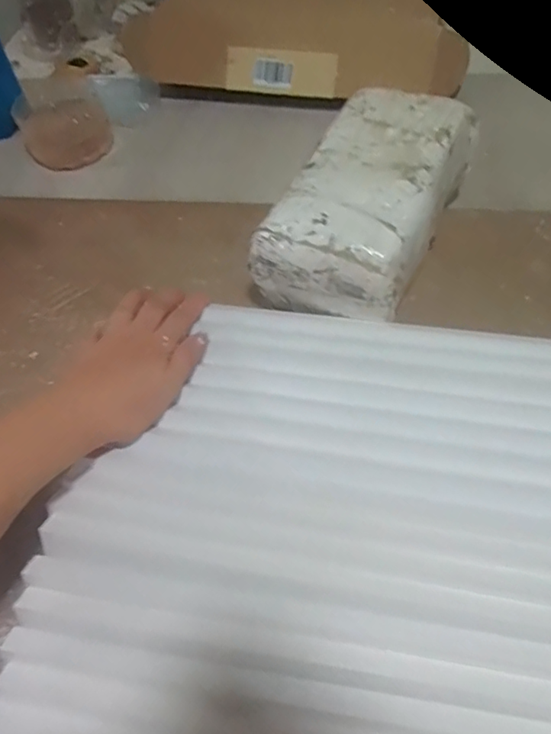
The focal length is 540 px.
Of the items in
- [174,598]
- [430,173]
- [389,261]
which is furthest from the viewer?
[430,173]

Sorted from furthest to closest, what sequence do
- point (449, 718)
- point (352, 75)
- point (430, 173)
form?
point (352, 75), point (430, 173), point (449, 718)

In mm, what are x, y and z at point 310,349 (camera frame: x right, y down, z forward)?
(28, -14, 431)

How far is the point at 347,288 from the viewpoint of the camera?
1.347 ft

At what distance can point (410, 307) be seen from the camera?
481mm

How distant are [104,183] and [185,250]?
0.21 metres

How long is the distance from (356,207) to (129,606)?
31.0 cm

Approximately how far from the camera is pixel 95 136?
2.181 ft

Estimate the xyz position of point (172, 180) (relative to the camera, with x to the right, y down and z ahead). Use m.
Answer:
(-0.136, -0.245, 0.711)

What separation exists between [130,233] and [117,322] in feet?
0.58

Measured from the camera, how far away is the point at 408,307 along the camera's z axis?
48.1cm

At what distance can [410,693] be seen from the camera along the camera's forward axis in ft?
0.90

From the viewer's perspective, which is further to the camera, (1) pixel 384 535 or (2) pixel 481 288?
(2) pixel 481 288

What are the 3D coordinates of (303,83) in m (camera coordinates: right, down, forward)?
(0.035, -0.352, 0.670)

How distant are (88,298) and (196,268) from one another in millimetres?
110

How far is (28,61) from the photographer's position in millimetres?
855

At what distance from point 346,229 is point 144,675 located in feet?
1.02

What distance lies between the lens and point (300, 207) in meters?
0.41

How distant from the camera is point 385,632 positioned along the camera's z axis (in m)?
0.29

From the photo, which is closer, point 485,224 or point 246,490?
point 246,490

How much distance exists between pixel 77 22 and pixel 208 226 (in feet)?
1.75

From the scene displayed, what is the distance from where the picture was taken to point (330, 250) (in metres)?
0.40

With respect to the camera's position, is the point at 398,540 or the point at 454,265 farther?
the point at 454,265
